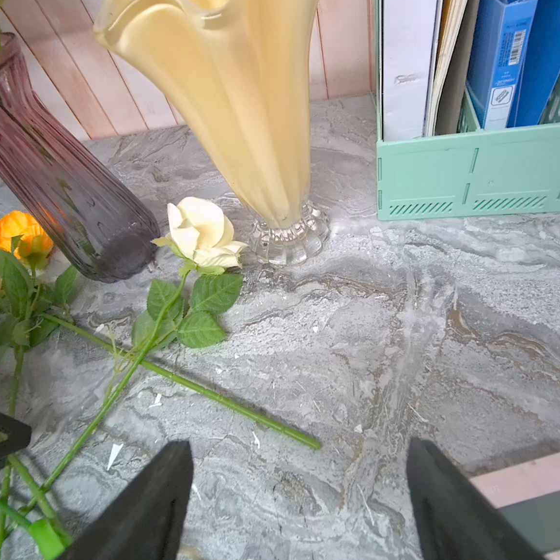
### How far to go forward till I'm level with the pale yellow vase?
0.139 m

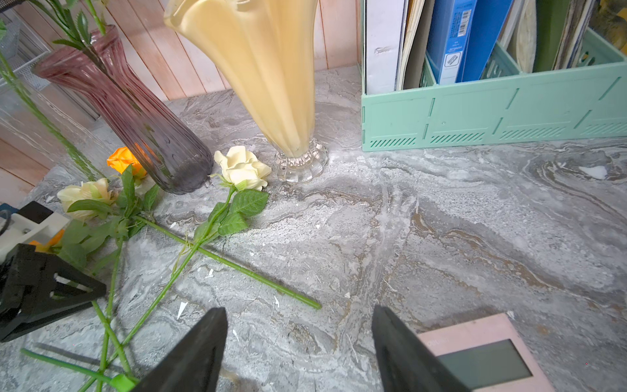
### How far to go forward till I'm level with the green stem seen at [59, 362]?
0.091 m

